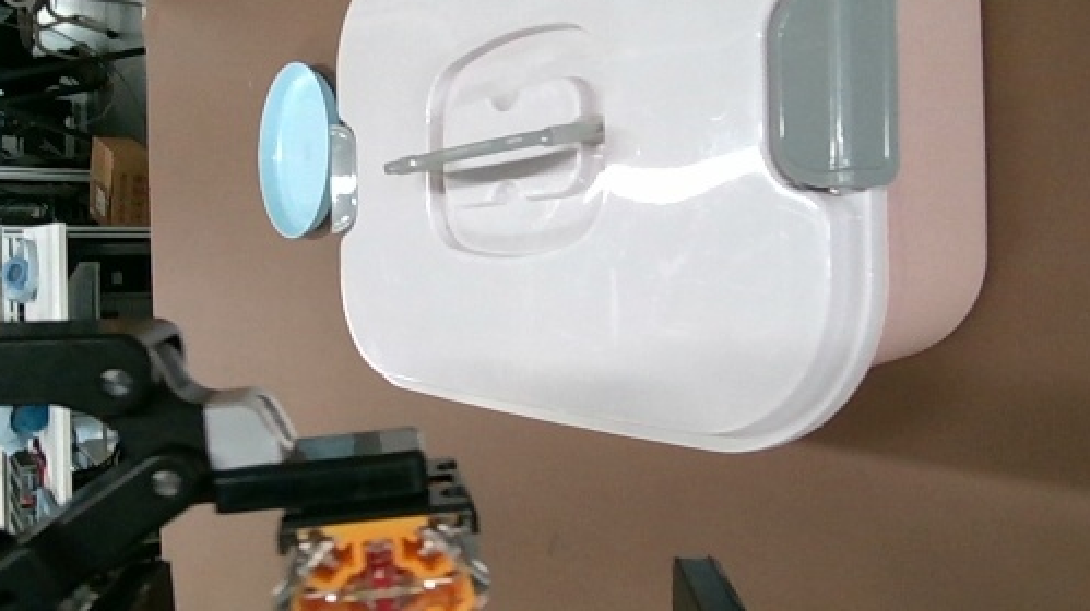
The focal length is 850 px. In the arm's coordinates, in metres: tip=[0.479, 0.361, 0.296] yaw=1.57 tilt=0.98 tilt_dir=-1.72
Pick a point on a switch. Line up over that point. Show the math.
Switch: pixel (383, 583)
Going straight down, the gripper lands at: (1068, 409)
Offset right in the image ≈ -0.023 m
Offset up in the image ≈ -0.009 m
Image right, in the arm's axes = (cos(yaw), sin(yaw)) = (cos(1.57), sin(1.57)) = (0.001, 1.000)
Image up, in the arm's axes = (-sin(yaw), cos(yaw)) = (-1.000, 0.001)
Move = offset right * image right + offset up * image up = -0.023 * (0.001, 1.000) + (-0.009) * (-1.000, 0.001) = (0.009, -0.023) m
Goal = tip + move = (0.479, 0.361) + (0.009, -0.023) = (0.488, 0.338) m
Distance to move = sqrt(0.009^2 + (-0.023)^2) = 0.025 m
Lined up before moving (within 0.02 m)? 0.025 >= 0.02, so no
